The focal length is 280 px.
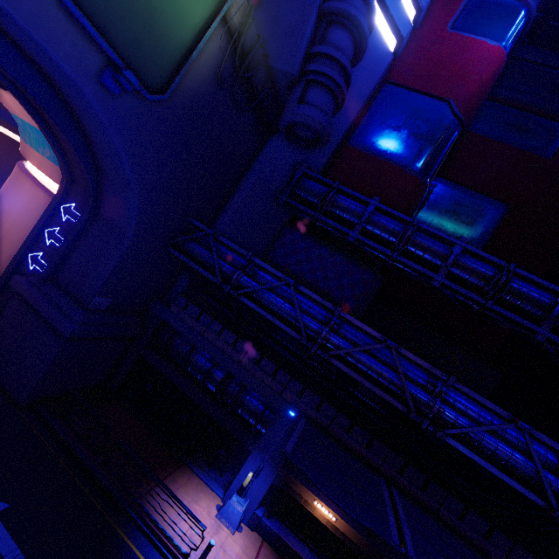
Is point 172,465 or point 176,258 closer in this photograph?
point 172,465

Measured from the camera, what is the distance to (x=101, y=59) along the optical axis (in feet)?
27.3

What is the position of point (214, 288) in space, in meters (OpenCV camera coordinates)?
(-3.62, 0.51, 15.53)

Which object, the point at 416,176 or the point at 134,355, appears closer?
the point at 134,355

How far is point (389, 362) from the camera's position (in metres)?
12.2

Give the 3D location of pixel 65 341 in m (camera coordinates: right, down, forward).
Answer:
(-9.19, 2.68, 11.98)

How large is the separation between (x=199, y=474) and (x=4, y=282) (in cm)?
1336

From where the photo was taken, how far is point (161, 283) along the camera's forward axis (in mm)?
15953

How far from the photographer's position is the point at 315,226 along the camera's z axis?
62.0ft

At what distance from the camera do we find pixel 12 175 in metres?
18.9

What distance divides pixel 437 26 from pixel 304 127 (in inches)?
600

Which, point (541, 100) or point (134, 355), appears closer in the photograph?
point (134, 355)

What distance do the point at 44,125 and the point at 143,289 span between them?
26.8 ft

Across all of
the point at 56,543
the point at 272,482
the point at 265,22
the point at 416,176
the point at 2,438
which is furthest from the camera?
the point at 416,176

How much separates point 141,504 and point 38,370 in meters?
6.95

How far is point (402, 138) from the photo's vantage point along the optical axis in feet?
61.9

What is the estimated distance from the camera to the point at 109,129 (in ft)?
31.5

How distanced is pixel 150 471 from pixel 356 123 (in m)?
22.9

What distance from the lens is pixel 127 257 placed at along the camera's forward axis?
12984mm

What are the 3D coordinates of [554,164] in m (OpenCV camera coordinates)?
(22.87, -9.56, 23.27)

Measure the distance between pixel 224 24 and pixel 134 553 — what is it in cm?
1946

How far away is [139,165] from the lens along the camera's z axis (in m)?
11.1

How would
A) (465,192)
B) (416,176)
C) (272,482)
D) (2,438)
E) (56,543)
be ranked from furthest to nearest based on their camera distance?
(465,192)
(416,176)
(272,482)
(2,438)
(56,543)
